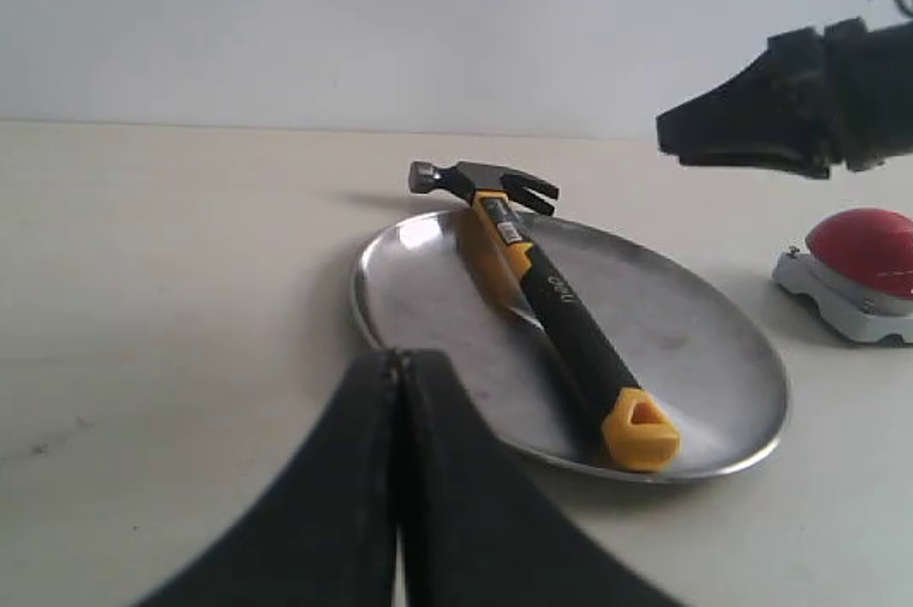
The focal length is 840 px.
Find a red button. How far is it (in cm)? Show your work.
Location: (879, 249)
Opposite edges: (870, 288), (890, 213)
Size in the image = √((890 - 870)² + (288 - 213)²) = 78 px
Physical size ≈ 5.4 cm
Depth = focal length × physical size / size in the image = 840 × 5.4 / 78 = 58.2 cm
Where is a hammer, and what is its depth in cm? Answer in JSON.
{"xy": [639, 434], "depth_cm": 39.3}
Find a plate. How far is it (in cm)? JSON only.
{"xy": [711, 369], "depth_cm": 49.8}
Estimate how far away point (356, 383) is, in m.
0.103
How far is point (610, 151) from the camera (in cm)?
81.1
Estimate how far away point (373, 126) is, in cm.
74.7
